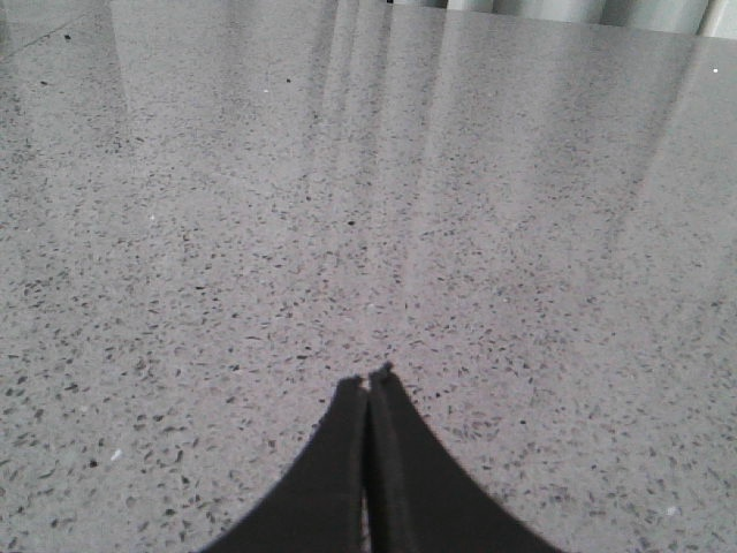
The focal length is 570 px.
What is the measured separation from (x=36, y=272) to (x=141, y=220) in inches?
1.76

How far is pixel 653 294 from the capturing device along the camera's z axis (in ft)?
0.77

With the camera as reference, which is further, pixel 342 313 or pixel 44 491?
pixel 342 313

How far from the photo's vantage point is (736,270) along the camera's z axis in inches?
10.05

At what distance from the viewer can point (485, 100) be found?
38.4 cm

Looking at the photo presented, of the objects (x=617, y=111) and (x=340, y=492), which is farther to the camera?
(x=617, y=111)

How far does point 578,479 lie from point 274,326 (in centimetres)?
10.3

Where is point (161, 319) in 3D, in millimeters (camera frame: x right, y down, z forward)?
(-68, 19, 190)

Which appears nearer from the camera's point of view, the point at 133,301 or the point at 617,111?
the point at 133,301

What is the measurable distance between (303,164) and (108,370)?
0.489 feet

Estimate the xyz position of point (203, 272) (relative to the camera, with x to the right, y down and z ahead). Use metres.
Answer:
(-0.060, 0.003, 0.211)

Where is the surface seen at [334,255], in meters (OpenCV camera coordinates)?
(-0.012, -0.003, 0.229)

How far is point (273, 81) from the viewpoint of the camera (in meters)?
0.37

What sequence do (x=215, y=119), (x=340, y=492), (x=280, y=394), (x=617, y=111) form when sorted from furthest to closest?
(x=617, y=111) > (x=215, y=119) > (x=280, y=394) > (x=340, y=492)

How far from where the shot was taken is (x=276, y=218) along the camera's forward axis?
9.67 inches

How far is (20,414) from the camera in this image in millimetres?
156

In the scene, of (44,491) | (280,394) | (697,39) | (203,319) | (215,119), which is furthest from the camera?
(697,39)

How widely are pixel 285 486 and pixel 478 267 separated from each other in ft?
0.56

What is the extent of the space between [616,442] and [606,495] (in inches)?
0.78

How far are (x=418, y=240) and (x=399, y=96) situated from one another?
0.16 m

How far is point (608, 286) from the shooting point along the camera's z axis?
0.23m

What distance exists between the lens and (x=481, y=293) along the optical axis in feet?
0.72

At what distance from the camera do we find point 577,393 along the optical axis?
0.18 meters
